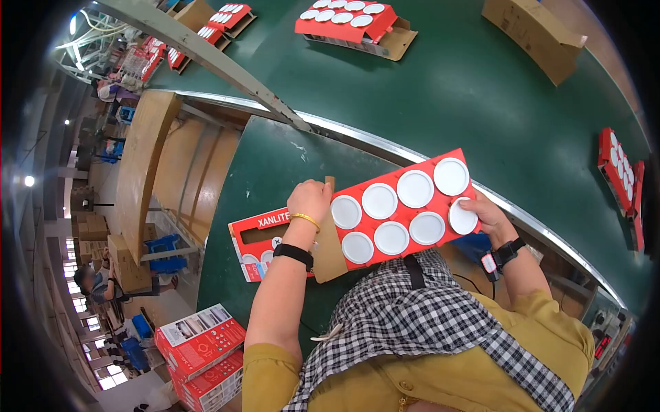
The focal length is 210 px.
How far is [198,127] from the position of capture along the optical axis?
1.630 meters

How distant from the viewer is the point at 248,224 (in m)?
0.522

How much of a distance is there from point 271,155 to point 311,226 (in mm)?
345

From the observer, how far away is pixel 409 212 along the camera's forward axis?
40.1 cm

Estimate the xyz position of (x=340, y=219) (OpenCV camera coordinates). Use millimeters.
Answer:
(7, 27, 454)

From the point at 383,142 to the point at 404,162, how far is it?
0.081 meters

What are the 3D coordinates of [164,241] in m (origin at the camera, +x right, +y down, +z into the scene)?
(-1.891, 0.377, 1.704)

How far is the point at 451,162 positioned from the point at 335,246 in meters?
0.300

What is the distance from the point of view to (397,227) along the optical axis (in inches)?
16.33

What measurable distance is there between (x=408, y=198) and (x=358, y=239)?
13.5 cm

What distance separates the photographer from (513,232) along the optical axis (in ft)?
1.020

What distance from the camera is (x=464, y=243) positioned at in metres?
0.895

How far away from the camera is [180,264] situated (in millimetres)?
1736

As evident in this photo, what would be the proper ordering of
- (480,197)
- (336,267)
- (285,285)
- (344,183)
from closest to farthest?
(285,285), (480,197), (336,267), (344,183)

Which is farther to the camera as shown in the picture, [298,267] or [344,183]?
[344,183]

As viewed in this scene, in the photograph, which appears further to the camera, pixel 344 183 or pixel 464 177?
pixel 344 183

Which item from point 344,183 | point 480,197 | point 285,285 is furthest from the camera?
point 344,183

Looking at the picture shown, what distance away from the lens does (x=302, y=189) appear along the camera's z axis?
1.307 feet

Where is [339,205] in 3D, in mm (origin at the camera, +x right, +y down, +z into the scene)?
(5, -2, 452)

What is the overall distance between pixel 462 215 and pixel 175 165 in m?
2.631

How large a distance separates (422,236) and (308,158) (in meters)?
0.362

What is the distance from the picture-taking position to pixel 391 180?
0.409 m
